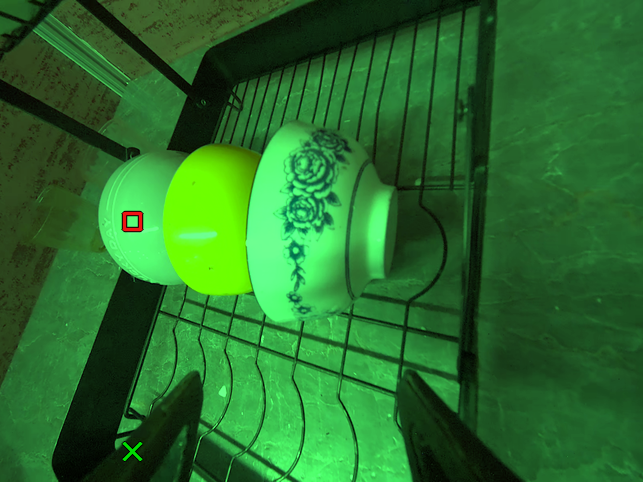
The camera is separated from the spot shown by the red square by 185 mm.
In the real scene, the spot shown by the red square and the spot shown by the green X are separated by 167 mm, point to point.
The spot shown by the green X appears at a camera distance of 60 mm.
